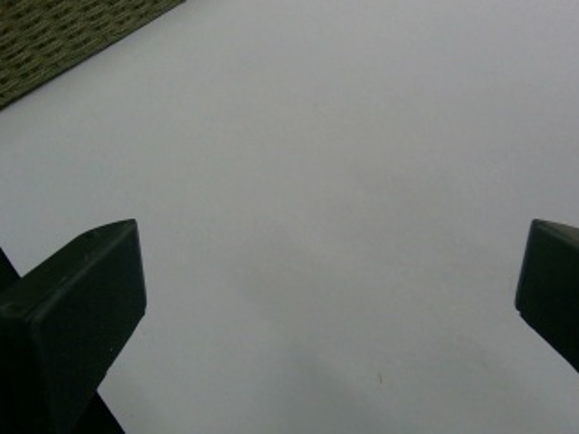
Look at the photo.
Measured from the camera, point (178, 214) is 265 millimetres away.
Point (346, 313) sits 206 millimetres from the camera.
The camera is separated from point (225, 216) by 257 millimetres.
The depth of point (111, 398) is 201 millimetres.
Depth-wise, of point (543, 120) and point (321, 389), the nearer is point (321, 389).
Point (420, 181) is at a depth of 246 millimetres.
